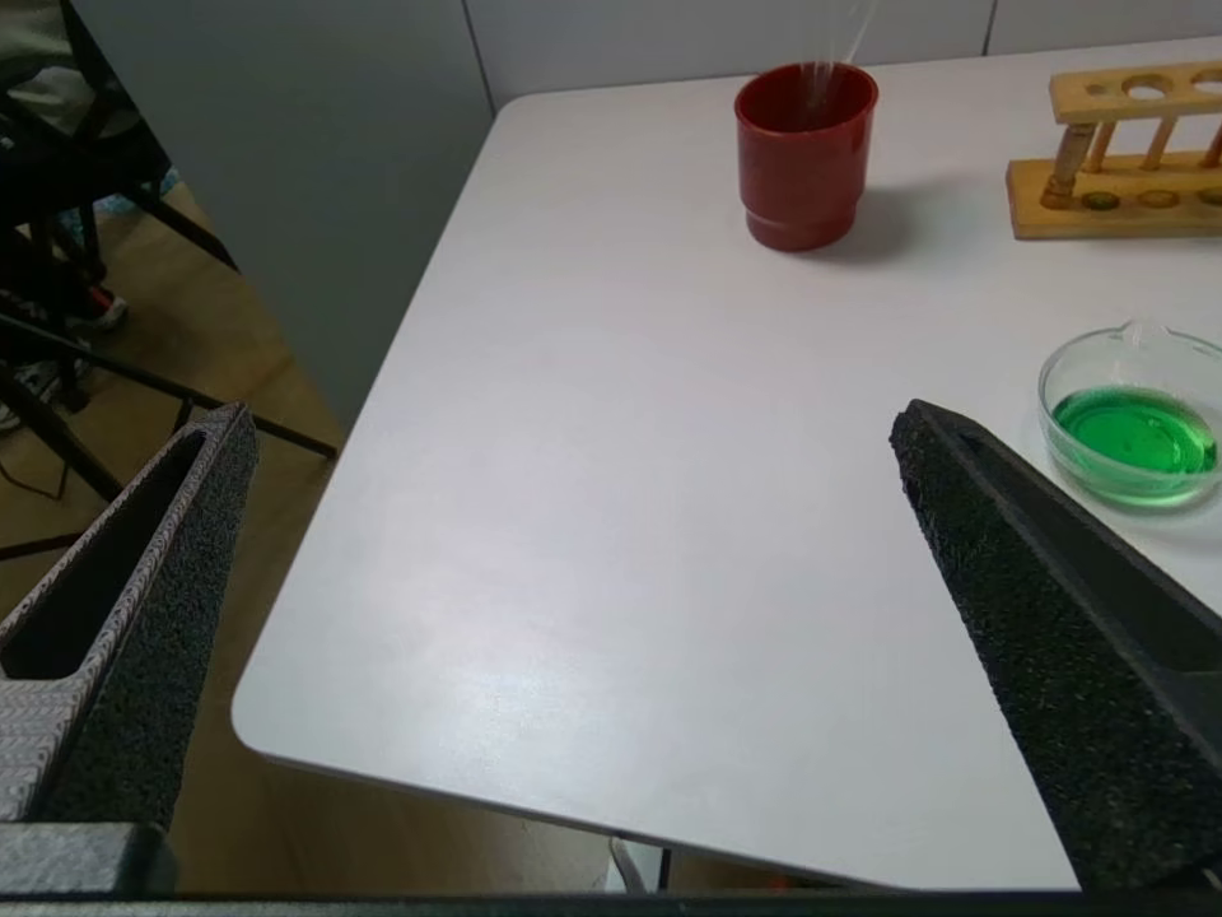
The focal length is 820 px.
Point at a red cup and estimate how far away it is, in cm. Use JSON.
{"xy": [801, 142], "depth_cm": 46.9}
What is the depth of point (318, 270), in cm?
105.1
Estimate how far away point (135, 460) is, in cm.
168.7
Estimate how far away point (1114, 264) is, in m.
0.465
